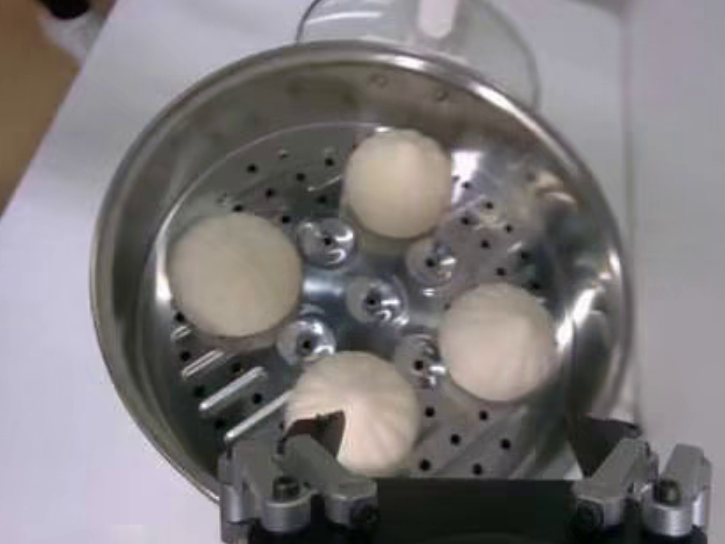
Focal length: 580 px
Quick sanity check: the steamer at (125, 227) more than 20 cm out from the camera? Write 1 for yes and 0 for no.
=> 1
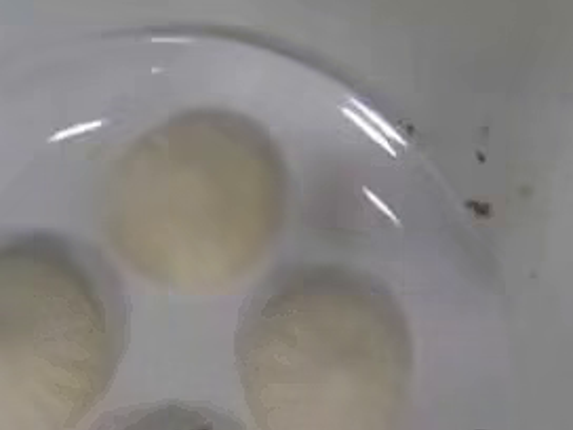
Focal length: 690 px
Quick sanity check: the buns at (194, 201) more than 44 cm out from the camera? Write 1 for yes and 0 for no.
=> 0
